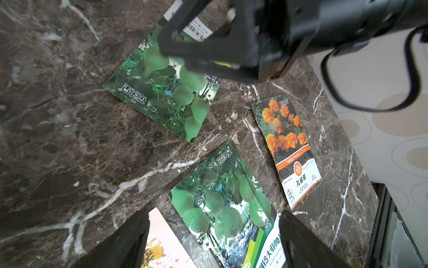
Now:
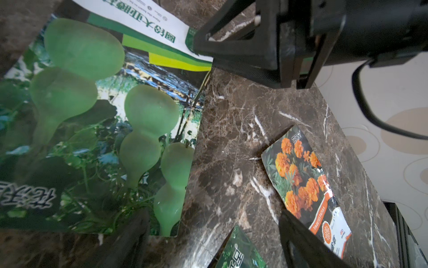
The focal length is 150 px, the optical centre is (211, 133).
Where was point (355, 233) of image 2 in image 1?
[328, 183]
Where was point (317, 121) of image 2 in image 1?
[308, 97]
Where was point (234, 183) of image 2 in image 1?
[231, 116]
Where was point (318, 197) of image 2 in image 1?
[296, 146]
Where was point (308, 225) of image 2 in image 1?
[282, 158]
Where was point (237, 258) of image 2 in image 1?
[228, 152]
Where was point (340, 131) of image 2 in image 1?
[331, 110]
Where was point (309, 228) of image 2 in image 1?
[283, 161]
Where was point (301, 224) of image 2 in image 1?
on the gripper
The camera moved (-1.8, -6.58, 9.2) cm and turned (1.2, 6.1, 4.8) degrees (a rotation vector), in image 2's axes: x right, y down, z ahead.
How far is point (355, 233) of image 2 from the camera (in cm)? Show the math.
Match in image 1: (328, 183)
Lens distortion: small, but non-square pixels can throw off triangulation
Depth by eye ≈ 24.5 cm
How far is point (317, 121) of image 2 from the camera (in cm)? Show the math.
Match in image 1: (308, 97)
Lens distortion: small
Without the rotation = (308, 97) rotated by (-1.2, -6.1, -4.8) degrees = (283, 95)
Parallax in x = 283 - 317 = -34 px
Pixels from centre = 283 - 211 = 72 px
Depth = (focal length * move right - pixels from centre * move ahead) / parallax = (150 * (-1.8) - 72 * 9.2) / (-34) = (-270 - 662.4) / (-34) = -932.4 / (-34) = 27.4 cm
